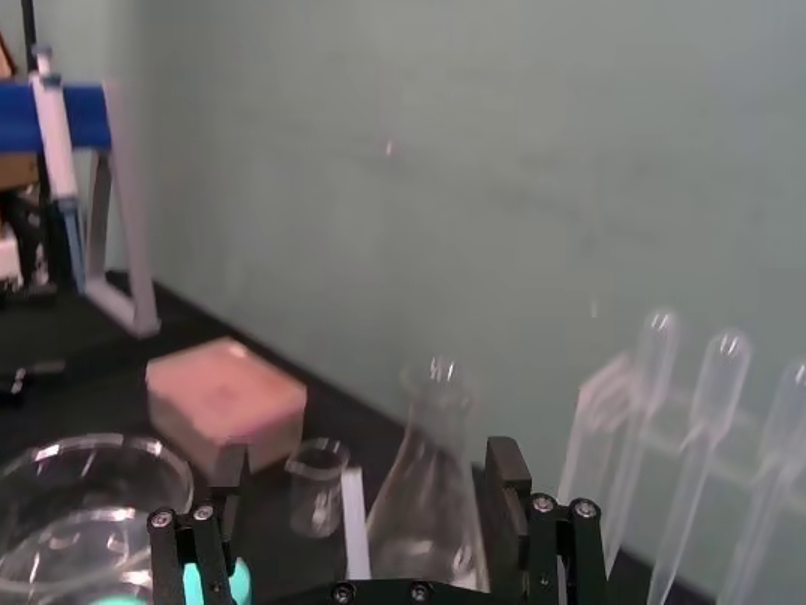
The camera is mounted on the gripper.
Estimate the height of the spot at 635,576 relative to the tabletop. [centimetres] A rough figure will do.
0
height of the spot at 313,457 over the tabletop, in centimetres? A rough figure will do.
4
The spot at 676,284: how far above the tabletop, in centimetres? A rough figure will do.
11
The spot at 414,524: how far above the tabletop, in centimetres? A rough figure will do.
7
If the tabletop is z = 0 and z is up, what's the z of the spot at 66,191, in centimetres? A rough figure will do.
17
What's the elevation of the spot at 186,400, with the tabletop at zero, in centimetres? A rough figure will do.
5
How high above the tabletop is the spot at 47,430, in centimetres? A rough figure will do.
0
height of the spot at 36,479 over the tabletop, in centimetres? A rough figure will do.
11
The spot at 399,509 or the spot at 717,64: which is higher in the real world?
spot at 717,64
